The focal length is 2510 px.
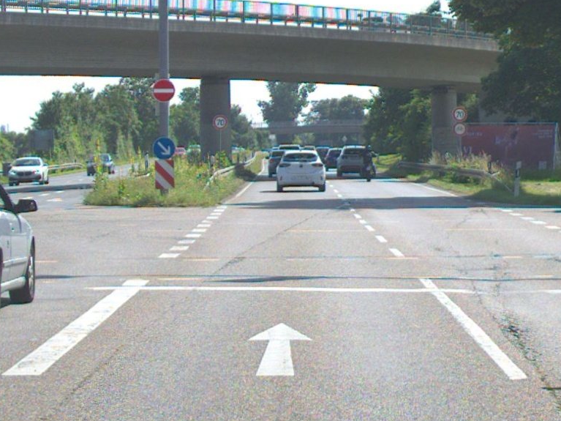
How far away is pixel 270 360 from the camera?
17649mm

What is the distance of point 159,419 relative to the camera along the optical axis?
45.9 ft

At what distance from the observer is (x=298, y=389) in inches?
621

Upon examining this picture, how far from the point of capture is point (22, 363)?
1751cm

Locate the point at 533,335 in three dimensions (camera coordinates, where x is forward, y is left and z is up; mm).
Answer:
(20533, -2074, -1021)

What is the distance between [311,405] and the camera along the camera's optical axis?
14.7 m

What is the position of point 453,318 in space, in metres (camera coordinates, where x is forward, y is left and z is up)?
(22.25, -1.53, -0.96)

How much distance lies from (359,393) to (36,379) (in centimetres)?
226

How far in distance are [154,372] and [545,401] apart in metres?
3.12

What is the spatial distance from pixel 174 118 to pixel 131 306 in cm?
4185

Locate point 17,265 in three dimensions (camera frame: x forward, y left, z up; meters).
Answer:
(22.27, 2.33, -0.48)

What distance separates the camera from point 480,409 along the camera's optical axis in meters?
14.5

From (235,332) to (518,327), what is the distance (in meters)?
2.53

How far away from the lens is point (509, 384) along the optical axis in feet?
52.4

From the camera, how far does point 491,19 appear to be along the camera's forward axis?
79698 mm

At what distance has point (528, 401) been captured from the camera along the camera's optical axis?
48.9ft
